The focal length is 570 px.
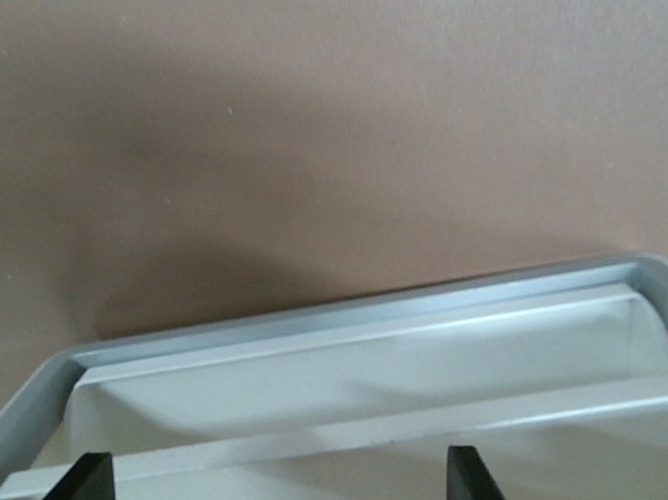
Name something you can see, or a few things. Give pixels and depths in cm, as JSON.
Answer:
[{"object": "cabinet", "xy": [665, 281], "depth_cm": 22.2}, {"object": "bare brown table", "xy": [285, 69], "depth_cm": 22.2}, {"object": "white drawer", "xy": [434, 426], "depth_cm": 17.1}]

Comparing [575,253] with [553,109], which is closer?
[553,109]

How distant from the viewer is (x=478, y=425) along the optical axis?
6.68 inches

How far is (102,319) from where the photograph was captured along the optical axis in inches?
10.54

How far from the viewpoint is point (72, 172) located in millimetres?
240

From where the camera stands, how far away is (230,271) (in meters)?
0.26

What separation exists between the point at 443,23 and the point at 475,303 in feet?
0.37

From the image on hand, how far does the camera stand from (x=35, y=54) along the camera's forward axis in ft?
0.72

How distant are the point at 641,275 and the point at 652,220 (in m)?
0.03

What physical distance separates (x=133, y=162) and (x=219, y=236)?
0.05 meters

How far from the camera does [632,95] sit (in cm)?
22.3

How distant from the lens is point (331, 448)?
171mm

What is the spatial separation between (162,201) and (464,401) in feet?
0.51

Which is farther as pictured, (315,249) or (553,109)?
(315,249)

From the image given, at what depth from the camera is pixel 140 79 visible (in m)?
0.22

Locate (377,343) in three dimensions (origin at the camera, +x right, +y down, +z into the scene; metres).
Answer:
(0.018, 0.039, 0.235)

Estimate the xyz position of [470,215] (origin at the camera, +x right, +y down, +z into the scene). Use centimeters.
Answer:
(5.9, -1.5, 24.4)
